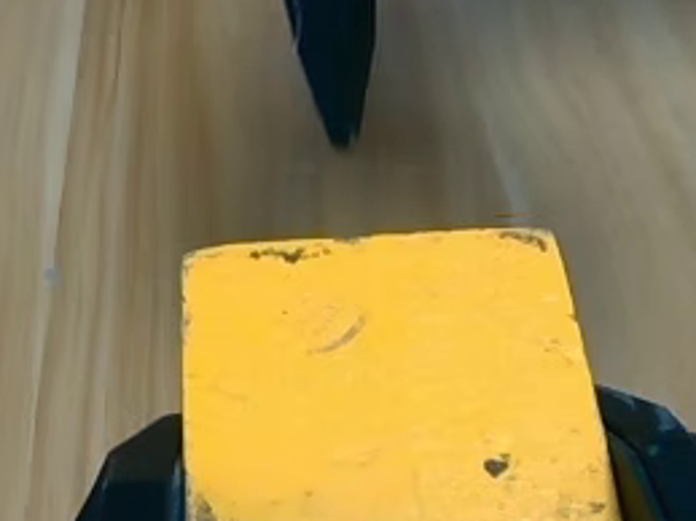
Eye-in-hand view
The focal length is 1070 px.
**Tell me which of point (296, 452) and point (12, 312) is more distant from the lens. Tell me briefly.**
Point (12, 312) sits farther back.

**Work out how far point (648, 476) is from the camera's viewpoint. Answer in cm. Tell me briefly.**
Roughly 10.1 cm.

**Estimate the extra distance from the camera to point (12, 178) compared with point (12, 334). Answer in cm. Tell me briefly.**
About 4.9 cm.

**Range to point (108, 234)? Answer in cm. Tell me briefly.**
I'd estimate 32.7 cm.

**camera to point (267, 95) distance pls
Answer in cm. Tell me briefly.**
It's roughly 37.0 cm from the lens.

